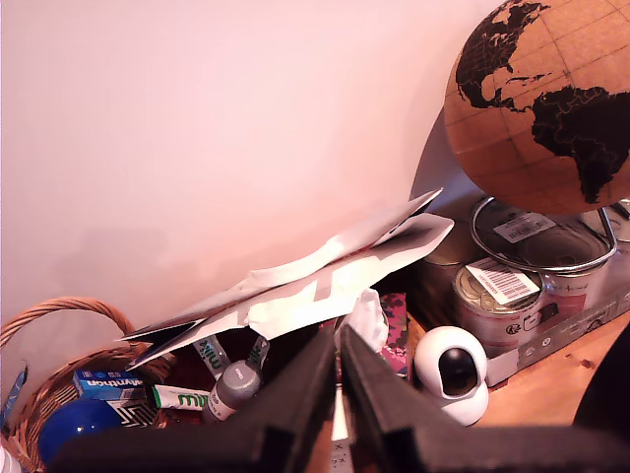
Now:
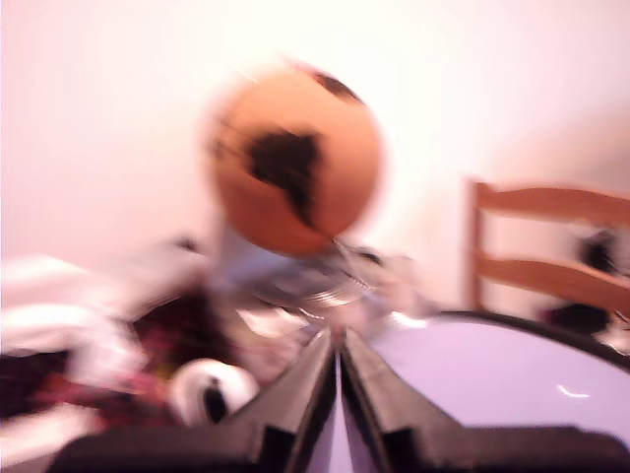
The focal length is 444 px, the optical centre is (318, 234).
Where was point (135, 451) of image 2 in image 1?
on the gripper
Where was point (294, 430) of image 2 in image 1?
on the gripper
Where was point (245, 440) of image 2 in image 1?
on the gripper
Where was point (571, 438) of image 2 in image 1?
on the gripper
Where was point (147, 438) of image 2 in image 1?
on the gripper
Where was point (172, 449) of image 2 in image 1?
on the gripper
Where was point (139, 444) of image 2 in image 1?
on the gripper
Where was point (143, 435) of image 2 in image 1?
on the gripper
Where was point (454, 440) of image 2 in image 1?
on the gripper
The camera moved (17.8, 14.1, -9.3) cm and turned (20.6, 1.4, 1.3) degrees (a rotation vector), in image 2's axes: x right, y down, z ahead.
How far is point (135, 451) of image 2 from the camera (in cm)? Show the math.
In image 1: it moves with the camera, so can't triangulate
Depth by eye ≈ 5.5 cm
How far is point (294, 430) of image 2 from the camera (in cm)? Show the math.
In image 1: it moves with the camera, so can't triangulate
Depth by eye ≈ 7.7 cm
